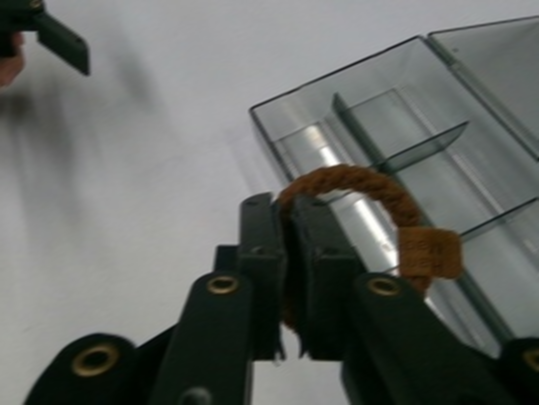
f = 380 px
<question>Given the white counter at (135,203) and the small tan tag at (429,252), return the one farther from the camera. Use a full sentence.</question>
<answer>Between the white counter at (135,203) and the small tan tag at (429,252), the object deeper in the scene is the white counter.</answer>
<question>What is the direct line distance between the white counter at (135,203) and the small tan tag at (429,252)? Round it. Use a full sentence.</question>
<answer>The direct distance between the white counter at (135,203) and the small tan tag at (429,252) works out to 22cm.</answer>
